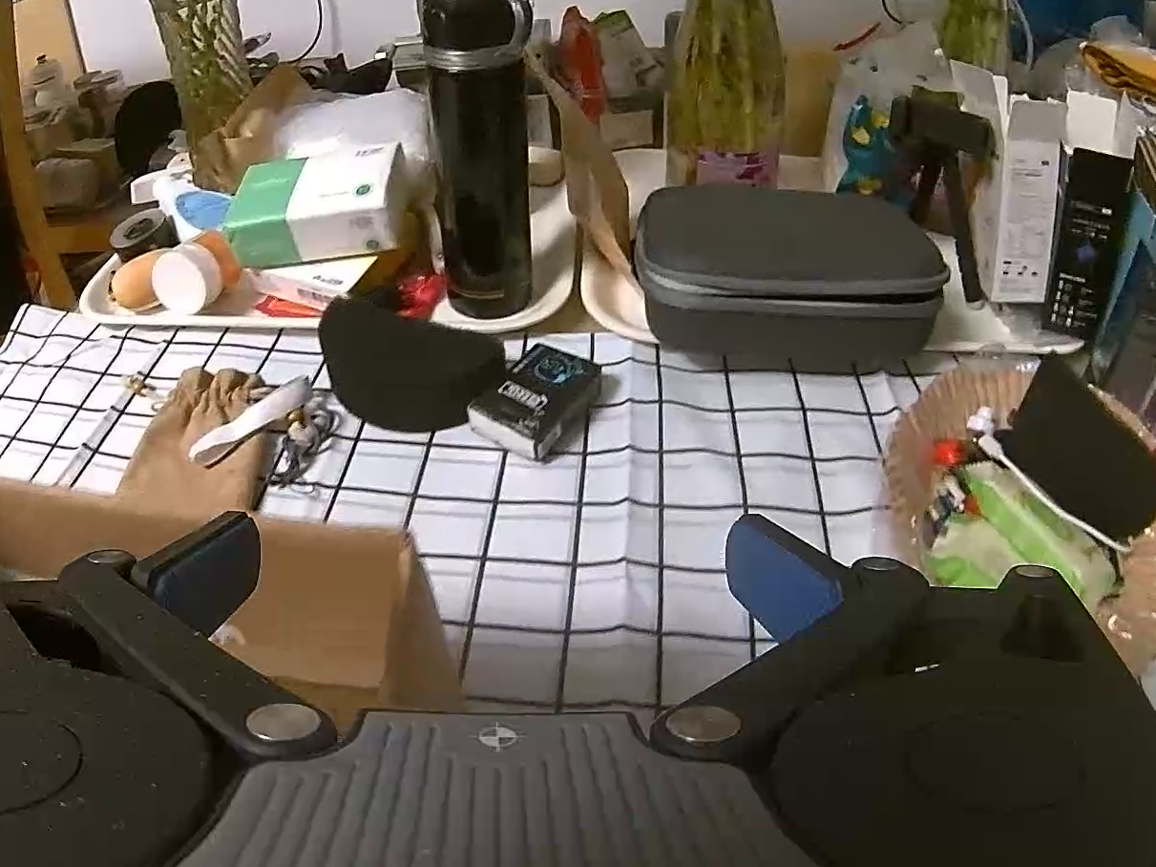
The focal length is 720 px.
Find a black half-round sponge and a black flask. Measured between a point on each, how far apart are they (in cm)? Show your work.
Black half-round sponge: pixel (402, 374), depth ≈ 43.3 cm
Black flask: pixel (476, 21), depth ≈ 39.4 cm
Offset in the image plane ≈ 21.4 cm
Depth offset = 43.3 − 39.4 = 3.9 cm
Distance = √(offset in the image plane² + depth offset²) = √(21.4² + 3.9²) = 21.8 cm
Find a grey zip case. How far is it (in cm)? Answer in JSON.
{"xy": [757, 275], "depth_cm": 41.0}
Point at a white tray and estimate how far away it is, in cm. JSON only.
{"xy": [964, 331], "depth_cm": 46.6}
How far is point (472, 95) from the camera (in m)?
0.425
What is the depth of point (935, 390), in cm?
39.7
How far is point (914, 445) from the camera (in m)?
0.370
